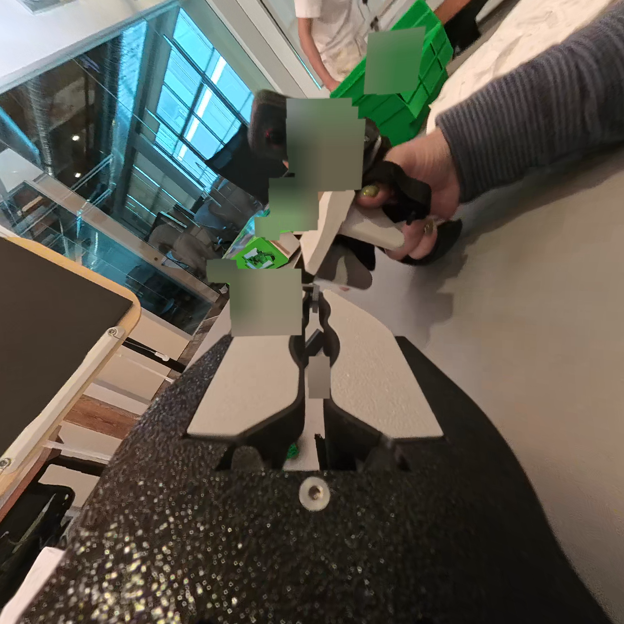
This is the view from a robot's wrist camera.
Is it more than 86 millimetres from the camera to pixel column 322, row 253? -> Yes.
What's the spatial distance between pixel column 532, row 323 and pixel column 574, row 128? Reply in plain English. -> The direct distance between pixel column 532, row 323 and pixel column 574, row 128 works out to 125 millimetres.
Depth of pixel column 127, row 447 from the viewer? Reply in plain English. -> The distance between the camera and pixel column 127, row 447 comes out to 61 millimetres.
